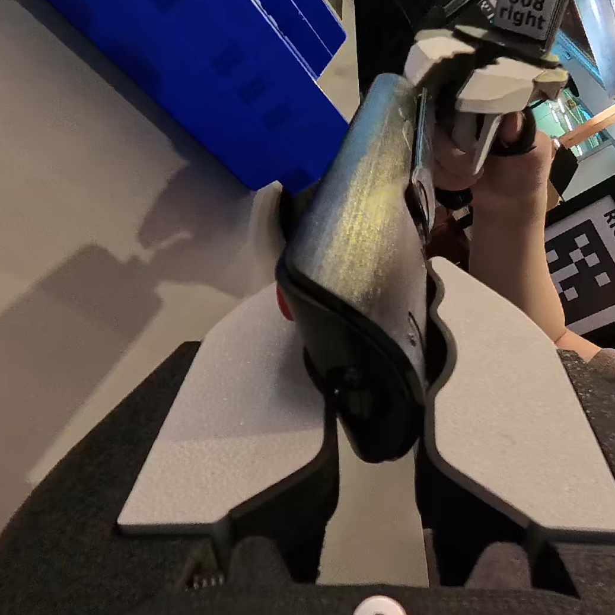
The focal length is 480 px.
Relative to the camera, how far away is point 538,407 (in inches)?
2.99

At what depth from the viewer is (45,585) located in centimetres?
6.3

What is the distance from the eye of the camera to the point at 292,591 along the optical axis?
54 millimetres

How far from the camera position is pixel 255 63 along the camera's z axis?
31.3 centimetres

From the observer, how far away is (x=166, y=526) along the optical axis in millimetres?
67

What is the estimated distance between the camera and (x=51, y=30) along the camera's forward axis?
302 mm

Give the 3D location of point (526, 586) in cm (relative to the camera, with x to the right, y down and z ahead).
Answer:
(2.7, 3.3, 5.4)

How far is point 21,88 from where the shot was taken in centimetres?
26.5

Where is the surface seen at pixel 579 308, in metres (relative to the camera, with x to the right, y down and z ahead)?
(0.482, 0.001, 0.757)

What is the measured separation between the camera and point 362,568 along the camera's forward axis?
299 mm

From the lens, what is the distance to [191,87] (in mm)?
334

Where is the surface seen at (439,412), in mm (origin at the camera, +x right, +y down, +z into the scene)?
(23, 17, 78)
